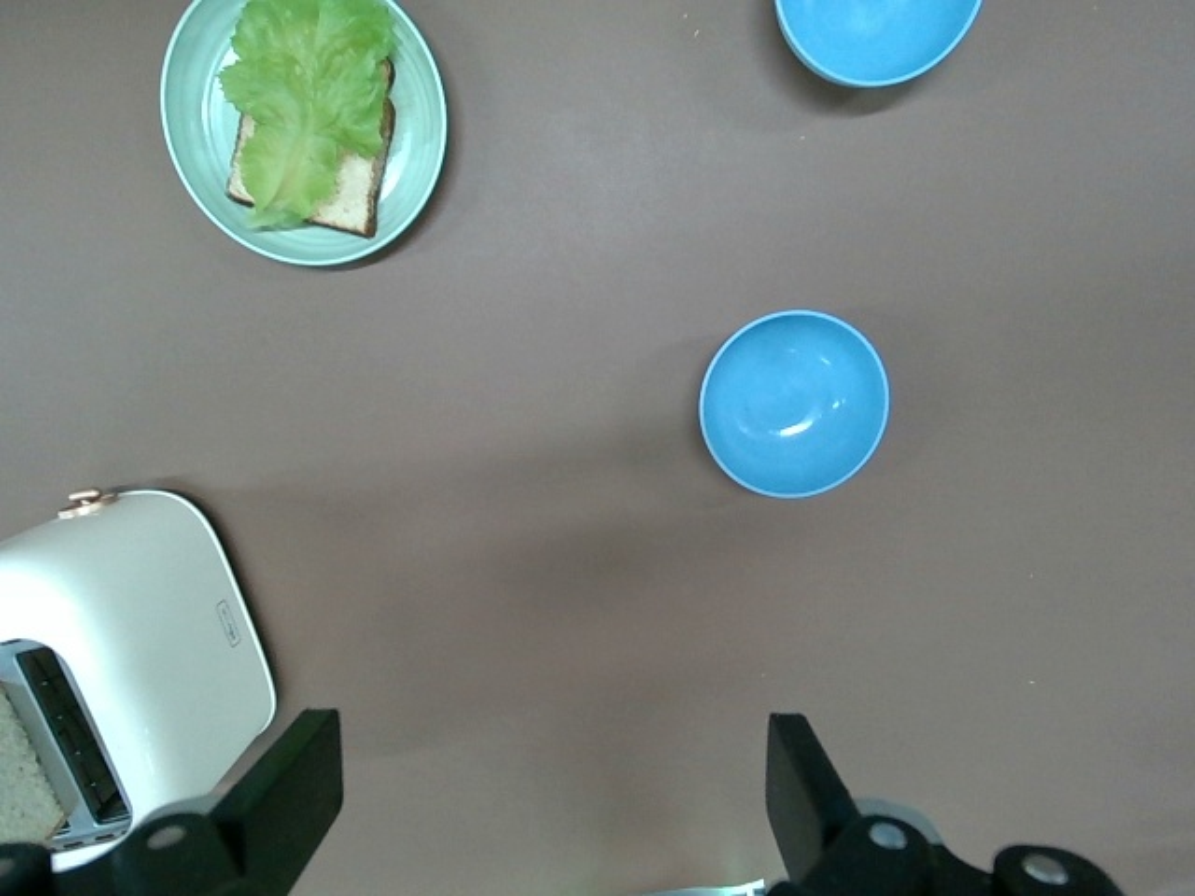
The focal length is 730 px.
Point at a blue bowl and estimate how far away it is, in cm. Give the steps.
Position in the image: (794, 391)
Edges: (726, 472), (862, 336)
Size in pixels = sqrt((862 - 726)^2 + (472 - 336)^2) = 192 px
Physical size: about 13.6 cm
Depth = focal length * physical size / size in pixels = 730 * 13.6 / 192 = 51.7 cm
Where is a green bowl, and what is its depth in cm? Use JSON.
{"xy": [200, 120], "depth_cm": 51.2}
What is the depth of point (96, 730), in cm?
45.3
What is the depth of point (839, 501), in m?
0.579
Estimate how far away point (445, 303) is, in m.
0.548
